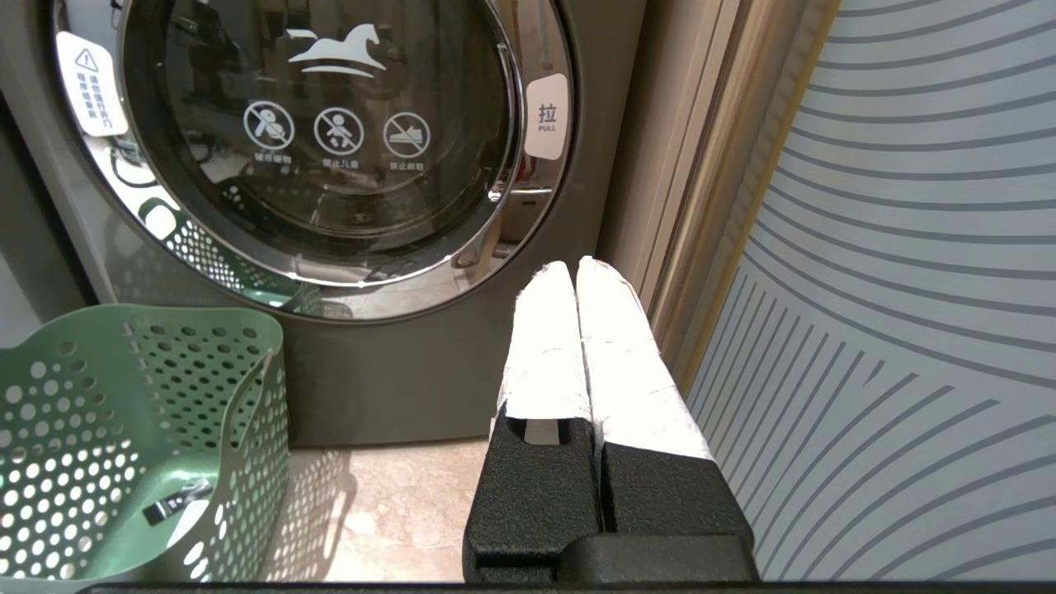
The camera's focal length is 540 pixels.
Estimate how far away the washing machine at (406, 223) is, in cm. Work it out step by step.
Real span ≈ 65.9 cm
Edge pixels: (63, 223), (599, 223)
Span in pixels = 599 - 63 = 536 px
Distance from the camera = focal length * real span / span in pixels = 540 * 65.9 / 536 = 66.4 cm
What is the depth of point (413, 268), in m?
0.704
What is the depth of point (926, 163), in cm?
22.4
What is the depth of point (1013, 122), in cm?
19.2
